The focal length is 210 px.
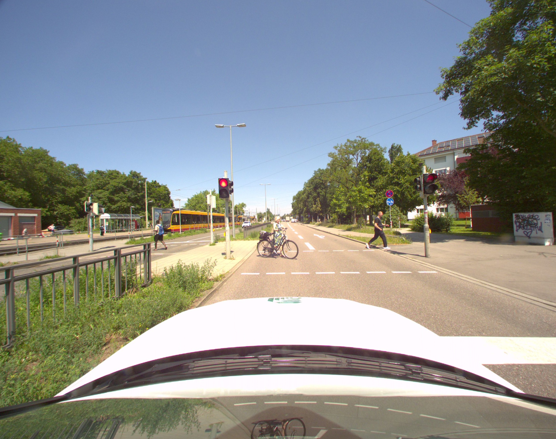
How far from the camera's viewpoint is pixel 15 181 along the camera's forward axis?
44.2 metres

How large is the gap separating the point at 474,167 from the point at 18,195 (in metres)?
71.8

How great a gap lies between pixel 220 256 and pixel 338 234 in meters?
12.5

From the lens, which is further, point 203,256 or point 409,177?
point 409,177

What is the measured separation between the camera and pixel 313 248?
10757mm

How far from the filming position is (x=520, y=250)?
766 centimetres

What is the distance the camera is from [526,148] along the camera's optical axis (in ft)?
36.8

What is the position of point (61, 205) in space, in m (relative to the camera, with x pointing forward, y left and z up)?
(60.19, 63.74, 3.64)

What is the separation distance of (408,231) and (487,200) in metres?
5.84

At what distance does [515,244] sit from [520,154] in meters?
4.75

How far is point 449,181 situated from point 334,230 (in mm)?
20508

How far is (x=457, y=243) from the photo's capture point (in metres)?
10.0

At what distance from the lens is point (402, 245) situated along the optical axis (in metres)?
10.3

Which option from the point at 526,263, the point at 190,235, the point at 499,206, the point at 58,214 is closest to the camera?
the point at 526,263

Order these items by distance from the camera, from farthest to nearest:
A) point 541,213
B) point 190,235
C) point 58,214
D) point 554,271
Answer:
point 58,214, point 190,235, point 541,213, point 554,271

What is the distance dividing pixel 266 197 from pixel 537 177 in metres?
35.7

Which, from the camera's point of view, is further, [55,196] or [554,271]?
[55,196]

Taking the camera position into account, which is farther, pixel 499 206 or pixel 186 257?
pixel 499 206

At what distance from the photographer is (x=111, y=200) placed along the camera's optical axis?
5701cm

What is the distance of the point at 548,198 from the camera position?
937 cm

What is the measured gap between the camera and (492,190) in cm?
1143

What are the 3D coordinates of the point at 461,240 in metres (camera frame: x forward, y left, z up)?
(11.20, -9.66, -1.16)

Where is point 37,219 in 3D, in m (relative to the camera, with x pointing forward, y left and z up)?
(23.89, 28.13, -0.16)
